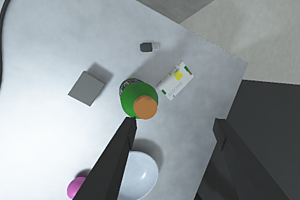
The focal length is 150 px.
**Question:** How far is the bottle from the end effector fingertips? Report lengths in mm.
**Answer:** The straight-line distance between the gripper tips and the bottle is 59 mm.

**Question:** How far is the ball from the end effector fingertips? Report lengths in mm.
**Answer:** The straight-line distance between the gripper tips and the ball is 288 mm.

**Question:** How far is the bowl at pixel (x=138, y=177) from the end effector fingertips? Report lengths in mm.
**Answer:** The straight-line distance between the gripper tips and the bowl is 298 mm.

